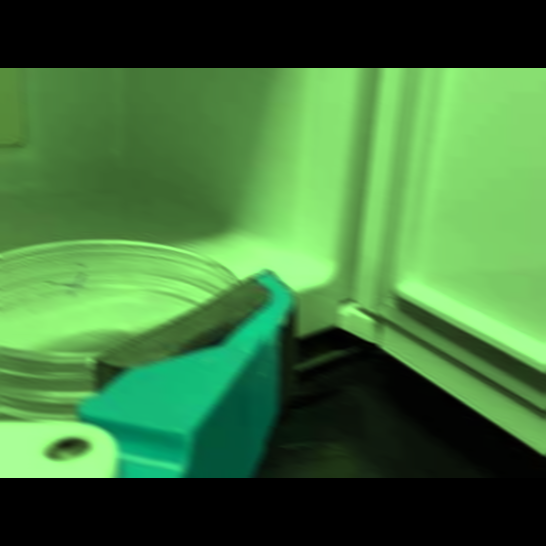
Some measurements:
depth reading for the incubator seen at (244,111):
15.7 inches
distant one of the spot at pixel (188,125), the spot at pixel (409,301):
the spot at pixel (188,125)
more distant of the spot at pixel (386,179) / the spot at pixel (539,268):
the spot at pixel (386,179)
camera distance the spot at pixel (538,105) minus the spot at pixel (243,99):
-6.3 inches
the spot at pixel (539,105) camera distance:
9.4 inches
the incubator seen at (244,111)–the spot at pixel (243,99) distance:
0.3 inches
